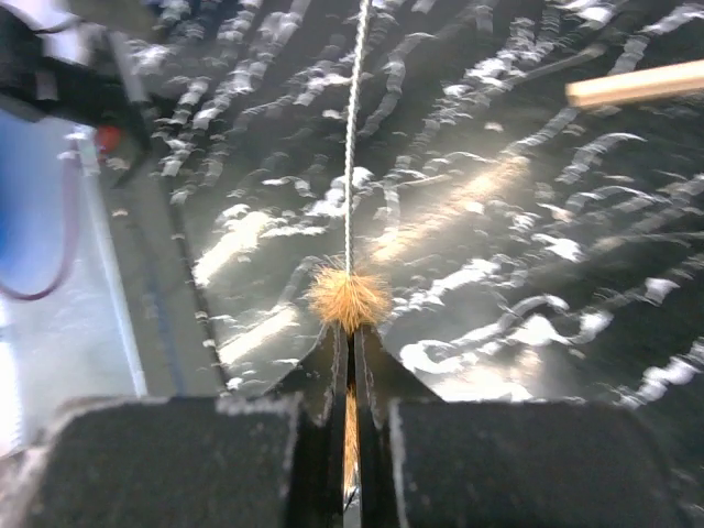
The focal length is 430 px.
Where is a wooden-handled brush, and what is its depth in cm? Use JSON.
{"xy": [678, 79], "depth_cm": 19.8}
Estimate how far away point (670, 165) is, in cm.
20.6
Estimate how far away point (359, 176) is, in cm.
30.6
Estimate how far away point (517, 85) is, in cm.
24.7
